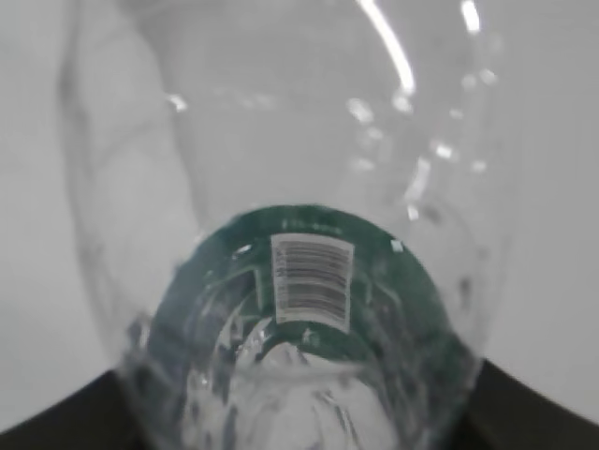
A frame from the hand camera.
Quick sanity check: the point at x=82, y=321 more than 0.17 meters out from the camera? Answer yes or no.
Yes

